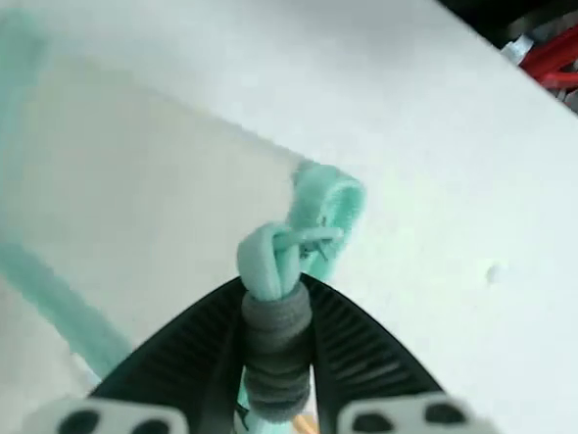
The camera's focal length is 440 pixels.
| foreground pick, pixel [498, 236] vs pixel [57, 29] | pixel [57, 29] |
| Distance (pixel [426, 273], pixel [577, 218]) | 15.1 centimeters |
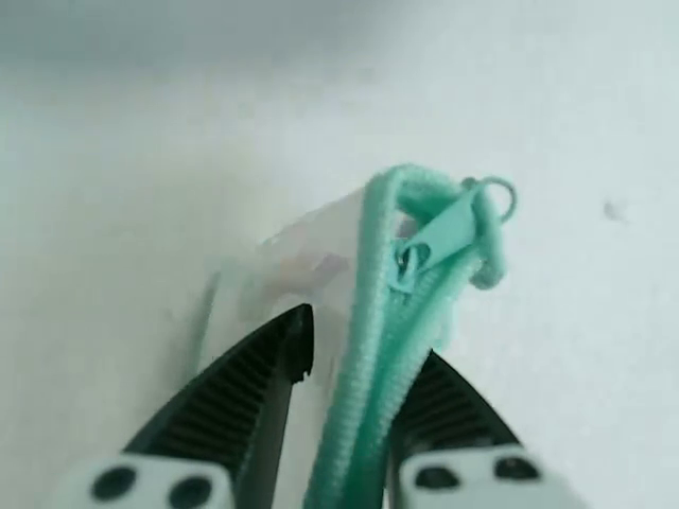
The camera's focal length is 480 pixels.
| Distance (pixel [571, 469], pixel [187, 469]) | 23.8 centimeters |
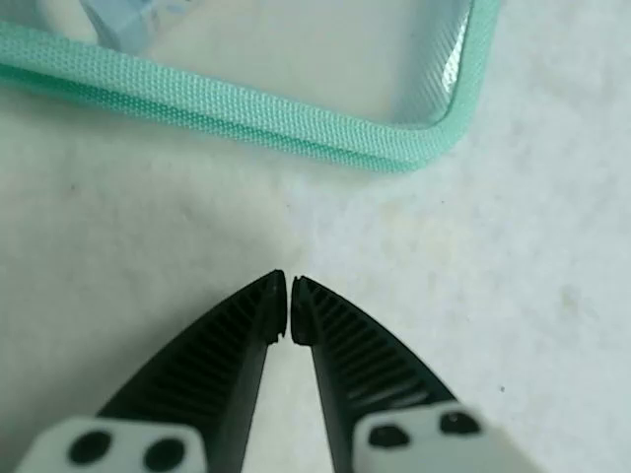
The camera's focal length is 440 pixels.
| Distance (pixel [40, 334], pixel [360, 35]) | 15.3 centimeters |
